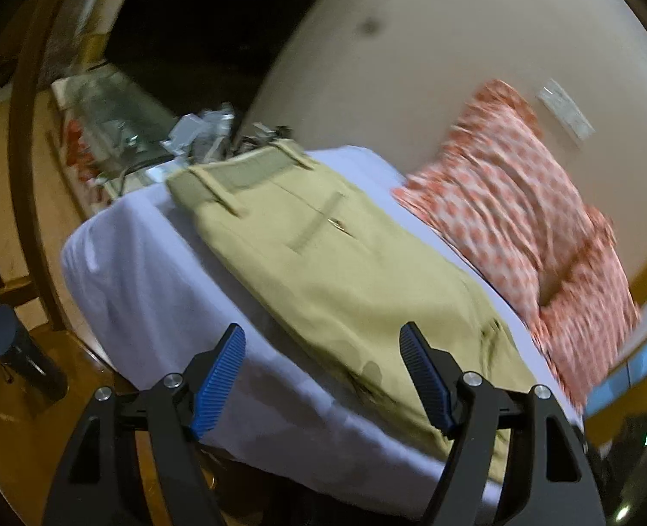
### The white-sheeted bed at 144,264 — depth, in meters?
0.141

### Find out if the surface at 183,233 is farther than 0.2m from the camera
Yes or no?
no

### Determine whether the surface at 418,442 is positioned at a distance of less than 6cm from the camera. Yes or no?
no

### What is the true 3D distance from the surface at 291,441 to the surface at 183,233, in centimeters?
15.0

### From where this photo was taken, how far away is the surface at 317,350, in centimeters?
13.1

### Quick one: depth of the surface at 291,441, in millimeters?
143

